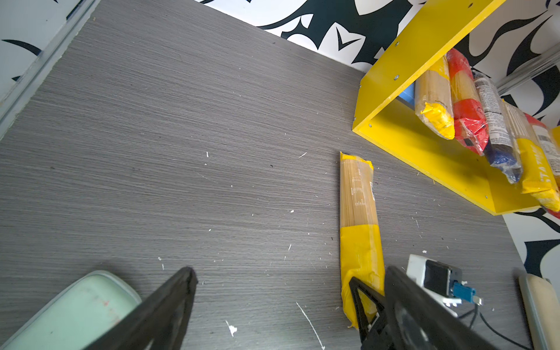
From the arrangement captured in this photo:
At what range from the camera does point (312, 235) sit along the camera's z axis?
0.353m

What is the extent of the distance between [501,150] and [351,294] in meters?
0.389

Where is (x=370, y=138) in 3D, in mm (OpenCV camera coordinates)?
(212, -69, 498)

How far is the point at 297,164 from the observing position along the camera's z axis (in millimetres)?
400

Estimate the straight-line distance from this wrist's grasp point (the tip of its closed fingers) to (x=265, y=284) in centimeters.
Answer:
23.5

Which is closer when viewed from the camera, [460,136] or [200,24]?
[460,136]

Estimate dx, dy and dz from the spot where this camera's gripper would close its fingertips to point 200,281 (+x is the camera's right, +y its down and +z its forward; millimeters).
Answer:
(-120, 96, 175)

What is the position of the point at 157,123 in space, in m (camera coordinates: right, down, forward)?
(-0.220, -0.069, 0.329)

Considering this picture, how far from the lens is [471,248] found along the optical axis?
0.490 metres

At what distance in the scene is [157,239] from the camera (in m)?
0.269

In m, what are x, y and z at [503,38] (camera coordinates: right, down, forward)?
(0.636, -0.355, 0.570)

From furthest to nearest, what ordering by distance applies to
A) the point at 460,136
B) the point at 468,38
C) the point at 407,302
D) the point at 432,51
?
the point at 468,38
the point at 460,136
the point at 432,51
the point at 407,302

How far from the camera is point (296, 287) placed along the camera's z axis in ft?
1.015

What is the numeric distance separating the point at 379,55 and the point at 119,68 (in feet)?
2.204

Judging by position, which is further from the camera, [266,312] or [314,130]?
[314,130]

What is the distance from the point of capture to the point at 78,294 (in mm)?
196

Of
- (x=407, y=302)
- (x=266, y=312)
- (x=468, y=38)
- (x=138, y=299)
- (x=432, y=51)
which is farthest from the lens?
(x=468, y=38)

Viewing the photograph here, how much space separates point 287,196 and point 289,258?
0.100m

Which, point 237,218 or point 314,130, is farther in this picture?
point 314,130

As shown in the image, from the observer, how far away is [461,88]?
402mm

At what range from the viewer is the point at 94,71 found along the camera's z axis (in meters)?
0.324

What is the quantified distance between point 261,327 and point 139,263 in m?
0.183

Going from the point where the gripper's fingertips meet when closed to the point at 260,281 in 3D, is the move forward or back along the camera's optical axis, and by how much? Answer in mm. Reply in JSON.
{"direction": "forward", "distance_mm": 201}

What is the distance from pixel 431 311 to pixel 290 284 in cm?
27.9

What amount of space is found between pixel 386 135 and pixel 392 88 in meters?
0.151

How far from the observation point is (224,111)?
1.266 feet

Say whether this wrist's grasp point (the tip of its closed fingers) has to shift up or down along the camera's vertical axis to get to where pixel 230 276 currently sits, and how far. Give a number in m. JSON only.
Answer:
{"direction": "down", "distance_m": 0.098}
